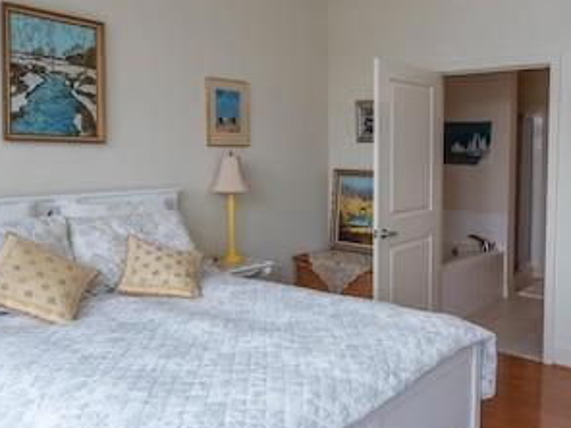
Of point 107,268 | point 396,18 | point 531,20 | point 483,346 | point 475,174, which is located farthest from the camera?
point 475,174

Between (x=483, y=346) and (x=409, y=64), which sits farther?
(x=409, y=64)

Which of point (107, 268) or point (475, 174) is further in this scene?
point (475, 174)

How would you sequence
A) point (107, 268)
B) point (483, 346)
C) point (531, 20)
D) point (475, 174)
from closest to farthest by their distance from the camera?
point (483, 346), point (107, 268), point (531, 20), point (475, 174)

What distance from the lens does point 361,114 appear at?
4.38 m

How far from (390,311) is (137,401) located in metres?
1.08

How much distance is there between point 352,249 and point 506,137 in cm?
211

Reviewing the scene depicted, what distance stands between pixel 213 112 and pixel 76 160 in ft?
3.04

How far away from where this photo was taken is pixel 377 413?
1794mm

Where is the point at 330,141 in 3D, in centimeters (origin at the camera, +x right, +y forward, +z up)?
(38, 461, 59)

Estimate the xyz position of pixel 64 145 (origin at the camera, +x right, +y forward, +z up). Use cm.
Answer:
(-110, 315, 36)

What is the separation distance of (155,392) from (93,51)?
2163 mm

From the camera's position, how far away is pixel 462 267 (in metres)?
4.59

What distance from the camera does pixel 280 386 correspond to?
1620mm

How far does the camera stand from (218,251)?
12.8 feet

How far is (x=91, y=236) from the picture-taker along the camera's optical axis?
2.83m

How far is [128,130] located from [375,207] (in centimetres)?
147

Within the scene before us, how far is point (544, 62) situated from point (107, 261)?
108 inches

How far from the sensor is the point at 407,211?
146 inches

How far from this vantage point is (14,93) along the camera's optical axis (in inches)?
116

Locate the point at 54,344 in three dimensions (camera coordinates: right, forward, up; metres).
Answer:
(-0.73, 2.03, -0.42)

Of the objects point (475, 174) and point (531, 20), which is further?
point (475, 174)

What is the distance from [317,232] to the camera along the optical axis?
457 cm
